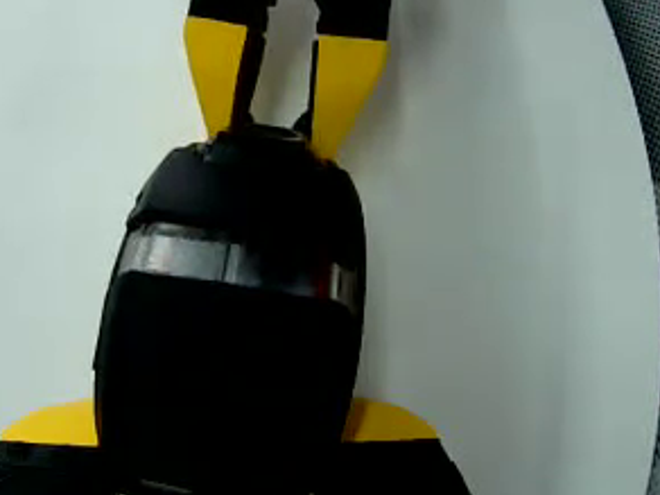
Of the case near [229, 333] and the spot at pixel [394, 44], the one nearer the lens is the case near [229, 333].
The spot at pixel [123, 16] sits 6.9 inches from the camera.
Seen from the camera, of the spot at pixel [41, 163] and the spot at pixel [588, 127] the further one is the spot at pixel [588, 127].
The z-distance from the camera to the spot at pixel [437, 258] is 6.8 inches.
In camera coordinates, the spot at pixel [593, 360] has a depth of 7.2 inches.
